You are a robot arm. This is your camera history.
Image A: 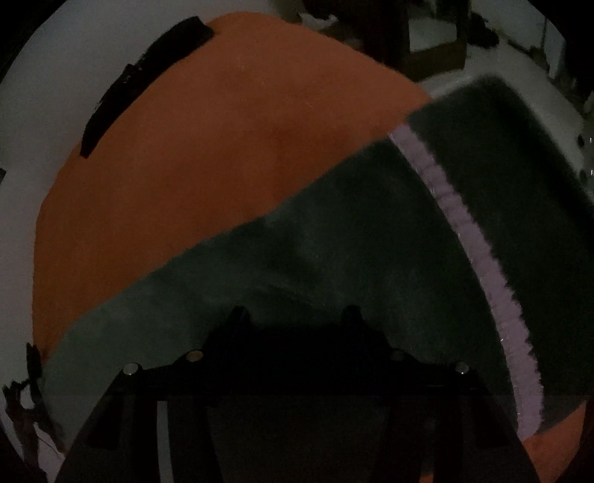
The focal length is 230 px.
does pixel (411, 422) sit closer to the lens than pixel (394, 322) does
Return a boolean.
True
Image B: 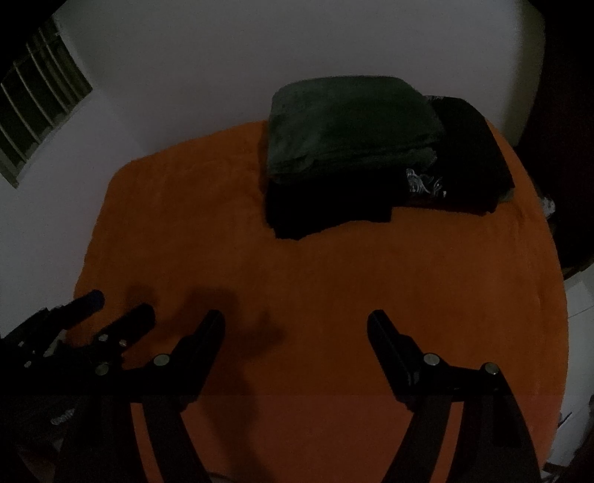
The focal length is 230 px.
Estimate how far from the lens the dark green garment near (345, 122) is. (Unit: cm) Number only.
37.3
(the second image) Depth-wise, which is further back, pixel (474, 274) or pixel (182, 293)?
pixel (182, 293)
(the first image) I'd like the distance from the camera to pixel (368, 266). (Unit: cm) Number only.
12.9
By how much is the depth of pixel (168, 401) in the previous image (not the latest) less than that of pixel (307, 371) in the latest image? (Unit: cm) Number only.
27.0
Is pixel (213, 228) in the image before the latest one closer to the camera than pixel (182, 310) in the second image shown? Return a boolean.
True
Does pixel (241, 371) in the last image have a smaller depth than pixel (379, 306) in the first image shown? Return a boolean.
False
